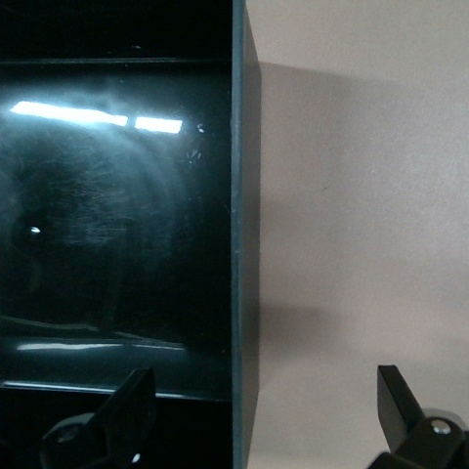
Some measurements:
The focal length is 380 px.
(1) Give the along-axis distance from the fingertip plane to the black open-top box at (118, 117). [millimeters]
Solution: Approximately 87 mm.
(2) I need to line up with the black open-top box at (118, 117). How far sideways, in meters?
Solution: Probably 0.096 m to the left.
